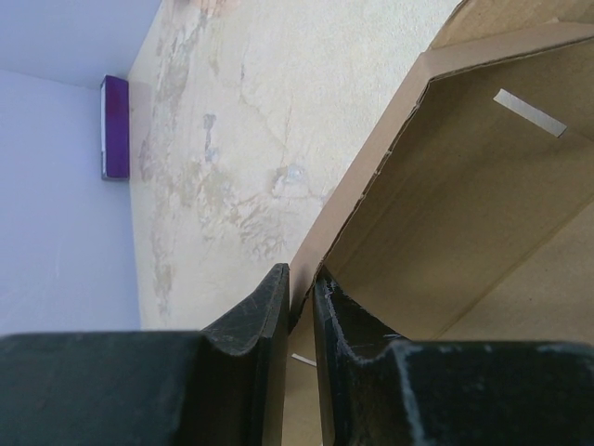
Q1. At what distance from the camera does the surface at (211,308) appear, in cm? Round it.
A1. approx. 42 centimetres

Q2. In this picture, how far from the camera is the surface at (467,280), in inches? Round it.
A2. approx. 7 inches

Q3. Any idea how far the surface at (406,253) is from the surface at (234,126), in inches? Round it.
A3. approx. 10 inches

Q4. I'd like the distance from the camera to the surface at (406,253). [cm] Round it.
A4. approx. 17 centimetres

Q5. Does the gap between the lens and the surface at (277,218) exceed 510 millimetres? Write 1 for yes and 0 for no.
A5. 0

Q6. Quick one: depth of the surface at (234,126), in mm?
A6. approx. 368 millimetres

